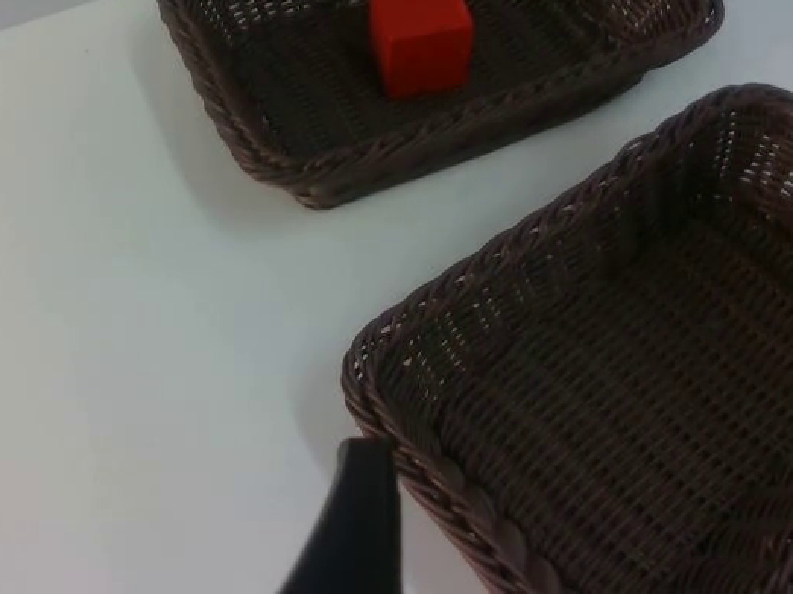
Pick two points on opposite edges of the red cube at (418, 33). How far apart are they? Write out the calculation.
True size ≈ 5.9 cm
Edges: (372, 43), (473, 22)
Apparent size = √((473 - 372)² + (43 - 22)²) = 103 px
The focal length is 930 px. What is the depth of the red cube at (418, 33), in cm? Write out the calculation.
Distance from the camera = focal length × true size / apparent size = 930 × 5.9 / 103 = 53.3 cm
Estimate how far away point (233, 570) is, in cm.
43.3
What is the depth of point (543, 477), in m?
0.437
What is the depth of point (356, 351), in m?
0.421
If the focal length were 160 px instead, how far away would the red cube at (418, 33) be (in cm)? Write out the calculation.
Distance from the camera = focal length × true size / apparent size = 160 × 5.9 / 103 = 9.2 cm
